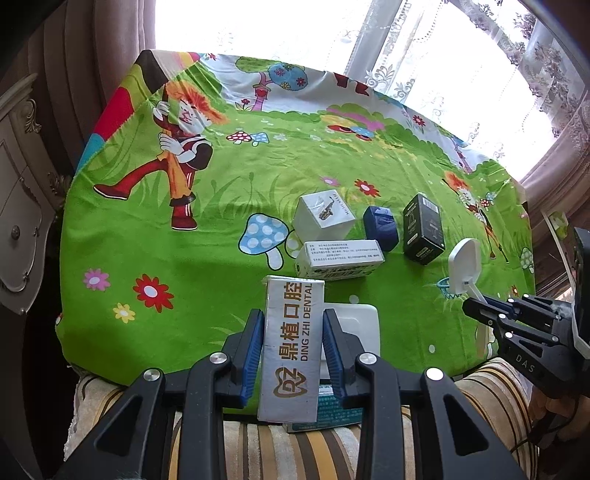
| the green cartoon cloth at 184,258 depth beyond the white dental box at 291,347 (centimeters) | 8.3 |
| the spot at 350,216 depth beyond the spot at 269,309 (centimeters) | 9.0 |
| the spot at 345,420 depth beyond the spot at 388,431 (centimeters) | 8.5 |
